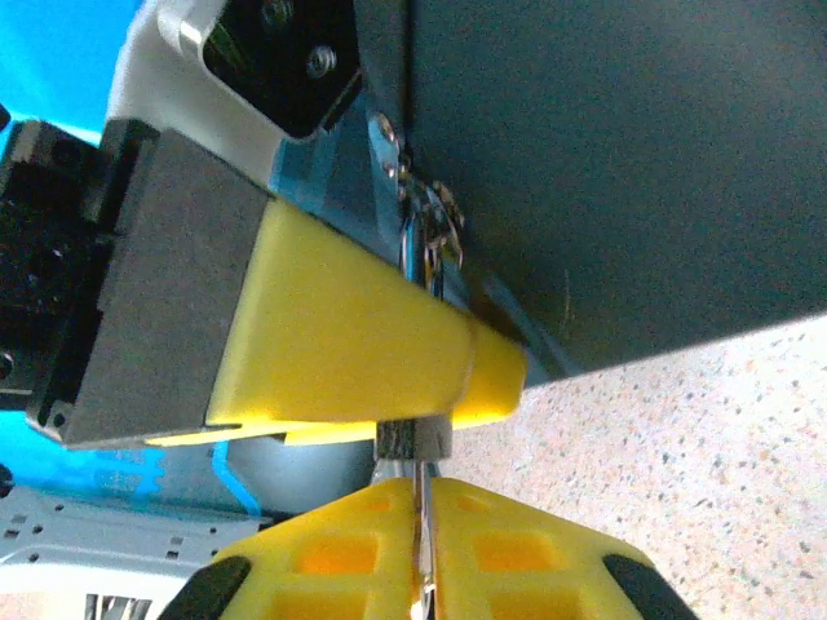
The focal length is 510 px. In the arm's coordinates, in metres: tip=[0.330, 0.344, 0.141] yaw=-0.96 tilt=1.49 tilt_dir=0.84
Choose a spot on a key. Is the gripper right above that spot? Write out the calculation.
Key: pixel (420, 497)
Spot straight below the gripper: (422, 503)
Error right in the image ~ 0.011 m
Error up in the image ~ -0.005 m
Image right, in the arm's axes = (cos(yaw), sin(yaw)) = (cos(-0.96), sin(-0.96)) = (0.574, -0.819)
Image up, in the arm's axes = (-sin(yaw), cos(yaw)) = (0.819, 0.574)
Move = error right * image right + error up * image up = 0.011 * (0.574, -0.819) + (-0.005) * (0.819, 0.574) = (0.002, -0.012) m
New position = tip + move = (0.330, 0.344) + (0.002, -0.012) = (0.332, 0.332) m
Length of the move = sqrt(0.002**2 + (-0.012)**2) = 0.012 m
Lined up (within 0.02 m)? 0.012 < 0.02, so yes
